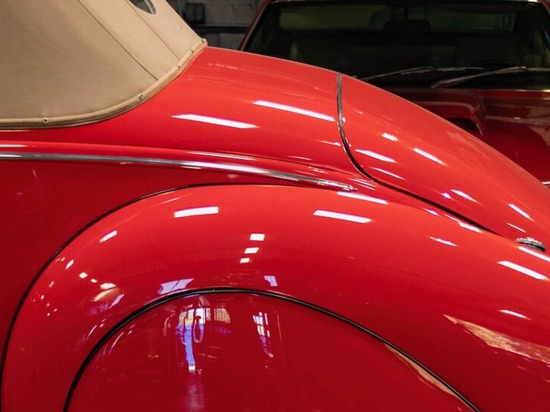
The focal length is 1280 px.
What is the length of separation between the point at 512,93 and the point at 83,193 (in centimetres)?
326

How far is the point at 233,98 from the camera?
285 cm

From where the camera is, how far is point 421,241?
8.46 feet

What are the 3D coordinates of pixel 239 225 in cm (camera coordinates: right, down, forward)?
(-7, 4, 253)

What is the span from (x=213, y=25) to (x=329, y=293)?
25.9 feet

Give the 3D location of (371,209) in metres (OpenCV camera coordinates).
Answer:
(0.20, 0.01, 2.62)

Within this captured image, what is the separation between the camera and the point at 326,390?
2.50m

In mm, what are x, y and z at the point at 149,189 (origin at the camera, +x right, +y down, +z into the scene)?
(-259, -34, 2652)

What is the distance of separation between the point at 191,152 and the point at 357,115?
1.61ft

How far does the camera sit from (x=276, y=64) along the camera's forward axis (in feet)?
11.0

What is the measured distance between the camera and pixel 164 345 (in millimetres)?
2502

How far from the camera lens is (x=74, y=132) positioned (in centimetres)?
268

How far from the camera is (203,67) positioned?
3.14 meters

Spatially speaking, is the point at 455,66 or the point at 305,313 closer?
the point at 305,313

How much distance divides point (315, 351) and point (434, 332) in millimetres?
237

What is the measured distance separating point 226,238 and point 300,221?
0.15 meters

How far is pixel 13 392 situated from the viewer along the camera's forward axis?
257 centimetres

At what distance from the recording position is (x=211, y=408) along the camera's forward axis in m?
2.51

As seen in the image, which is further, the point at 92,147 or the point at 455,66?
the point at 455,66

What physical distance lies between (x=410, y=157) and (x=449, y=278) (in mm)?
382
